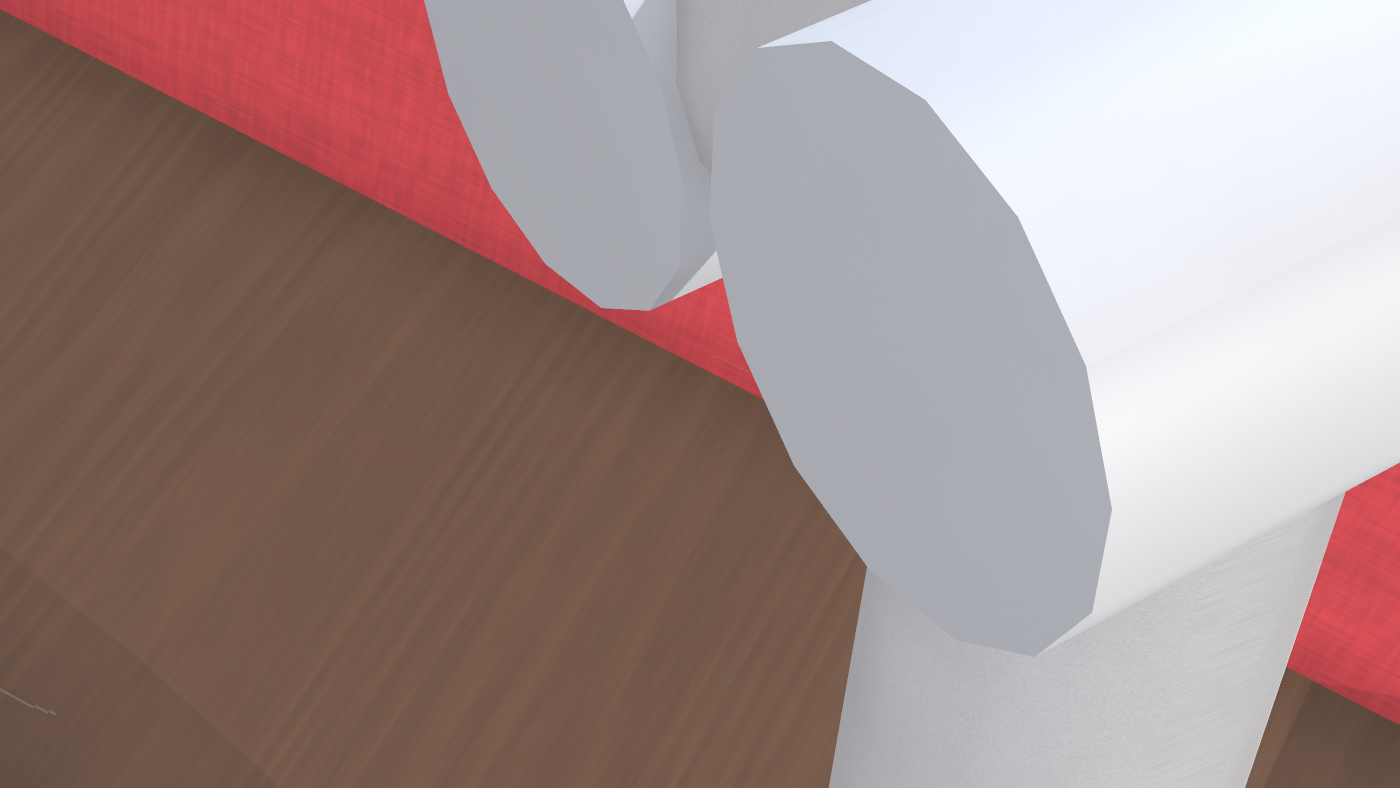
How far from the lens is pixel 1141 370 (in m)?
0.454

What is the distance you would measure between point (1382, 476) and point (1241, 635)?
1.452 feet

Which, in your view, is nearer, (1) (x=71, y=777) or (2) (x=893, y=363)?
(2) (x=893, y=363)

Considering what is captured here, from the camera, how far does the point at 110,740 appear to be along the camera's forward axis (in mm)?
981

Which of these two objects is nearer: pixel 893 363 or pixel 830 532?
pixel 893 363

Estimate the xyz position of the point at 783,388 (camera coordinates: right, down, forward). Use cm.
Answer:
(1.3, -0.1, 52.9)

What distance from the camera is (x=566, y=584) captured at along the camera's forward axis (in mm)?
1036

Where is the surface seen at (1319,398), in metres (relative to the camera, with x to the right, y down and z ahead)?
(0.089, 0.001, 0.473)

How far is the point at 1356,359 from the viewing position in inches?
18.71

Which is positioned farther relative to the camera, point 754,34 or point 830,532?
point 830,532

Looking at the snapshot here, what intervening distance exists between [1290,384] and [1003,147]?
5.5 cm

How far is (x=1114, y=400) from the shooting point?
0.453 m

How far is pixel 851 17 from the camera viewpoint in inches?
19.26

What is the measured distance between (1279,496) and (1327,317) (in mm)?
30

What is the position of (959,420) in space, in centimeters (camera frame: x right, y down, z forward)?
(3.8, 0.4, 48.4)

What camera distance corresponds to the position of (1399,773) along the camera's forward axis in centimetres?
104.6

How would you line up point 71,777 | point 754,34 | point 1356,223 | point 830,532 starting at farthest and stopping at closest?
1. point 830,532
2. point 71,777
3. point 754,34
4. point 1356,223

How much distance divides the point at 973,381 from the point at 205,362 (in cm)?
61.6

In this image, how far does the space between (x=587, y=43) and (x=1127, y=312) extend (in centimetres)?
21.6

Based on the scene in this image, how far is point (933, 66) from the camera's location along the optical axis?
18.26 inches

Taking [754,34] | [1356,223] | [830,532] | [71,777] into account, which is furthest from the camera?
[830,532]

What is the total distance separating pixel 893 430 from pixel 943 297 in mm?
35

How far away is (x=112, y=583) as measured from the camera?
1010 mm
